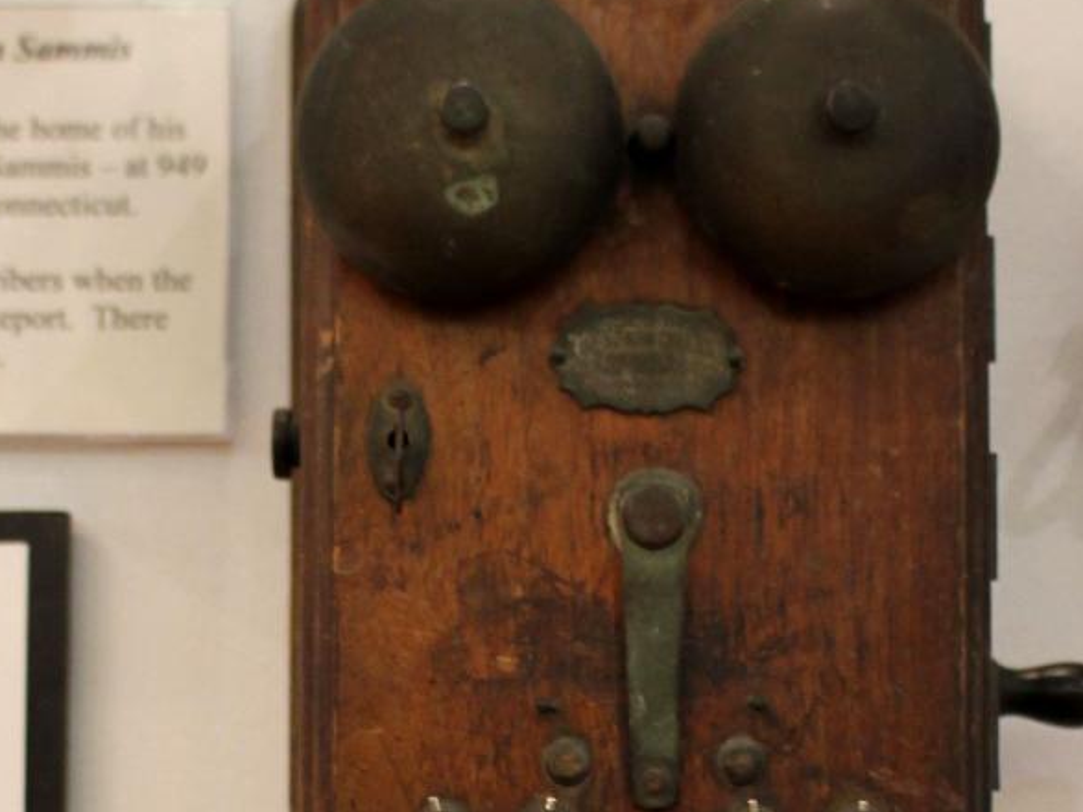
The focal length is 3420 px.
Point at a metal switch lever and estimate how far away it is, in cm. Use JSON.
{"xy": [654, 615], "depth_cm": 69.8}
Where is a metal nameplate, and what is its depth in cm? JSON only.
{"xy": [646, 357], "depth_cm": 70.5}
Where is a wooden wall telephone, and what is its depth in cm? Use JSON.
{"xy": [631, 713], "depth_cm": 69.9}
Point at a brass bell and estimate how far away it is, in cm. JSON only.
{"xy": [458, 137], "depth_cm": 68.1}
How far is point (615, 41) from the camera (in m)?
0.711
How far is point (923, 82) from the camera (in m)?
0.682
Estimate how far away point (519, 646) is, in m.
0.704
